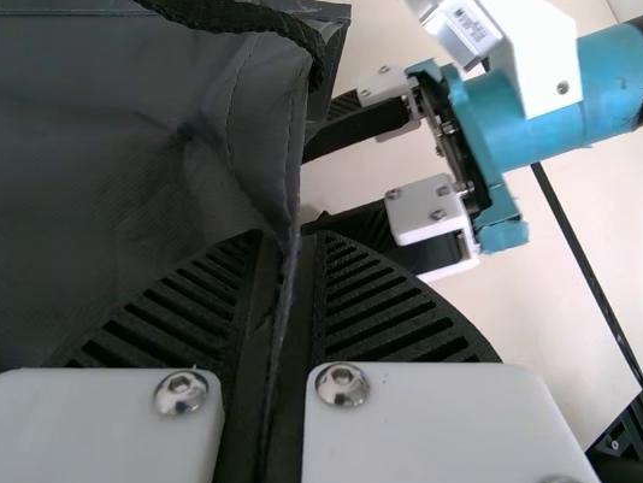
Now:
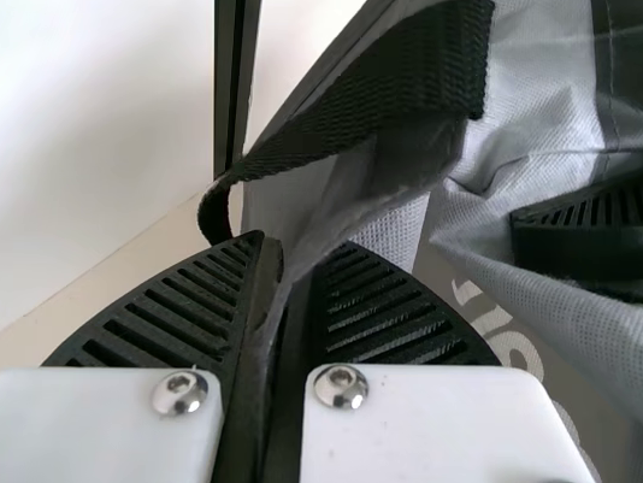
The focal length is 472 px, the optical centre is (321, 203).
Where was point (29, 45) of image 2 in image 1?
out of view
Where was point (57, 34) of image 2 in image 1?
out of view
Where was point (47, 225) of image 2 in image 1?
out of view
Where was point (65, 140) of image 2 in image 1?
out of view
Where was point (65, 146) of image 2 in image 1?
out of view
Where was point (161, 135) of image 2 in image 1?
out of view
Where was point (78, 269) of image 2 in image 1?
out of view
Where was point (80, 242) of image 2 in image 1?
out of view
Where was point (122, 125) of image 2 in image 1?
out of view
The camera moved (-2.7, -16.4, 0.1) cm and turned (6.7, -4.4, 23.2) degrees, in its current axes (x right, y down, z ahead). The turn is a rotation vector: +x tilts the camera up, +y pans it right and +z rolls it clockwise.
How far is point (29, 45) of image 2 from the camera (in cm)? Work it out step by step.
Match in image 1: out of view, so can't triangulate
Depth ≈ 21.1 cm
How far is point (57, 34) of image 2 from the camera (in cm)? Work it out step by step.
Match in image 1: out of view, so can't triangulate
Depth ≈ 21.7 cm
